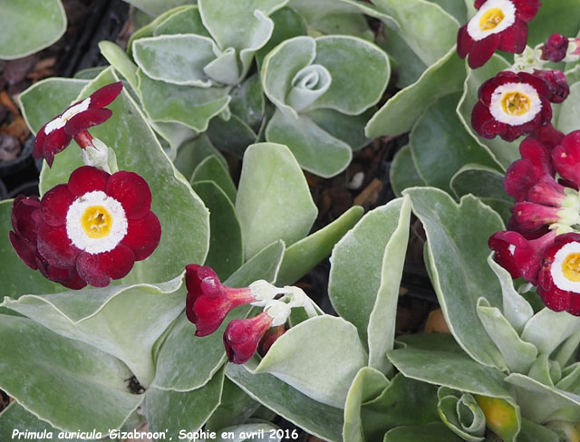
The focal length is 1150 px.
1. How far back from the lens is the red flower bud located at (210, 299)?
Roughly 26.1 cm
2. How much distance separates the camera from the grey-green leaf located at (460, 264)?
Roughly 31.2 cm
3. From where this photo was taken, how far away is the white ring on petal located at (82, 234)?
Roughly 26.7 cm
